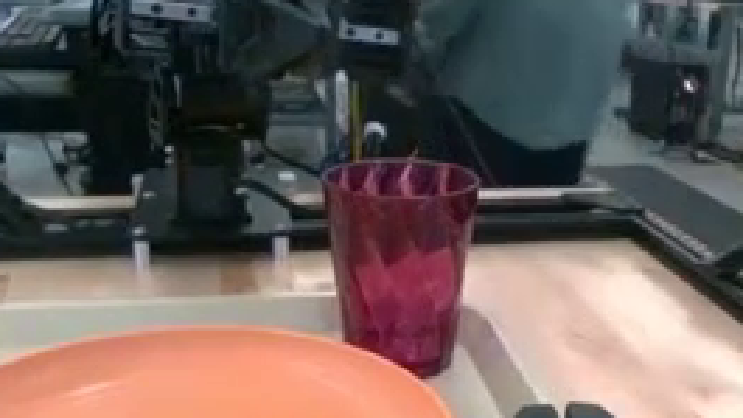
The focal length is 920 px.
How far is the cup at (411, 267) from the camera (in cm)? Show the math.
Real size: about 7.3 cm
Opposite edges: (335, 267), (464, 267)
Apparent size = 464 - 335 = 129 px
Distance = focal length * real size / apparent size = 920 * 7.3 / 129 = 52.1 cm
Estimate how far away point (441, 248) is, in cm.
51.4
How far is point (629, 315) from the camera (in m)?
0.659
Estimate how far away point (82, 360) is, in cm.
46.7
